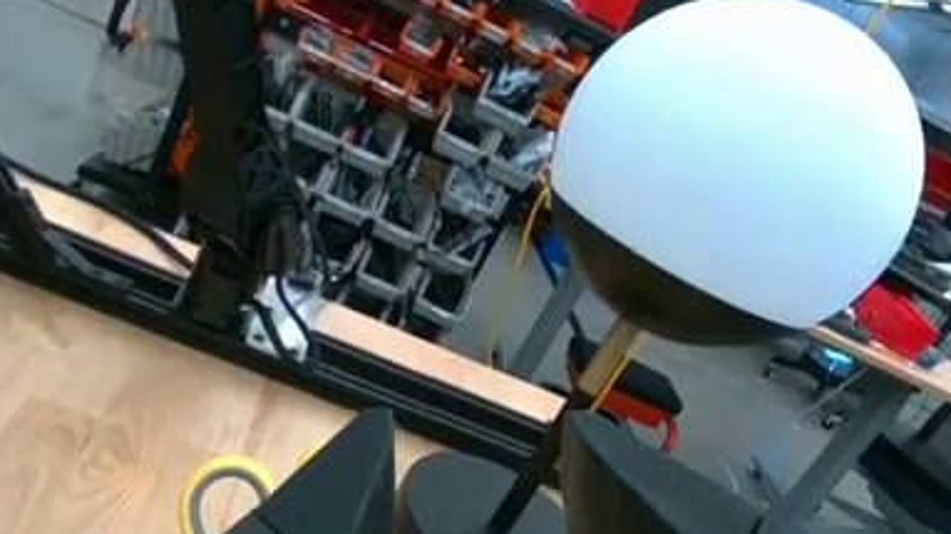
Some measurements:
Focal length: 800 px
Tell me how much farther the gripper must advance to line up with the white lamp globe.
30.3cm
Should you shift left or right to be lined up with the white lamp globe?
right
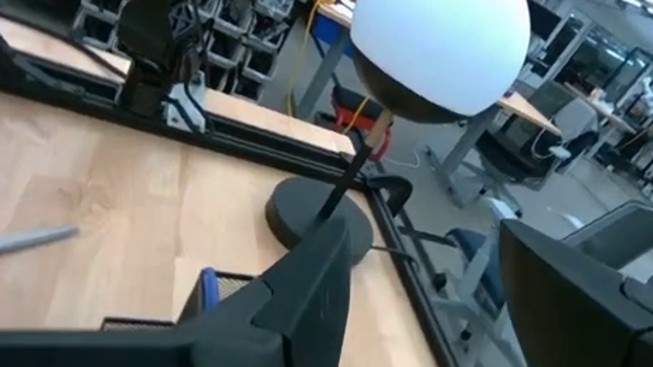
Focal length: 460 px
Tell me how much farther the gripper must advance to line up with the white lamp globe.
36.8cm
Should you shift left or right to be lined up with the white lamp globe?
right
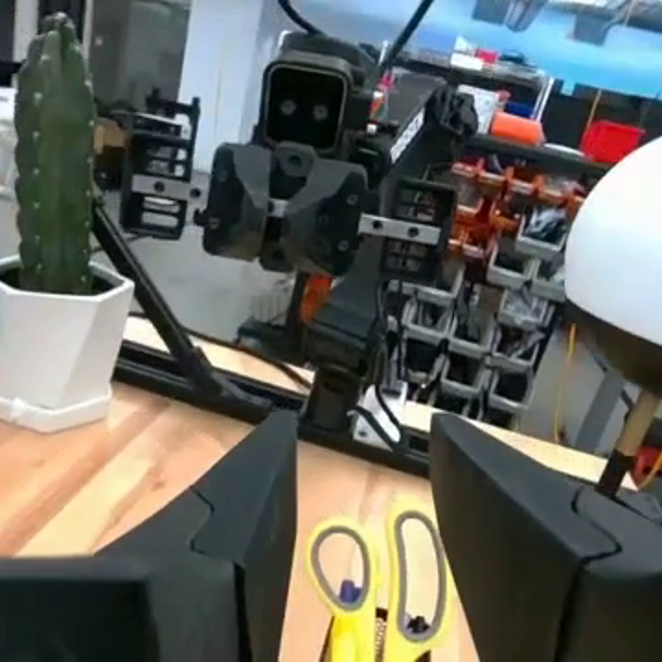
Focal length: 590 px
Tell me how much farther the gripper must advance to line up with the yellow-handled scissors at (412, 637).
12.9cm
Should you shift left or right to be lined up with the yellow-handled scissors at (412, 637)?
right
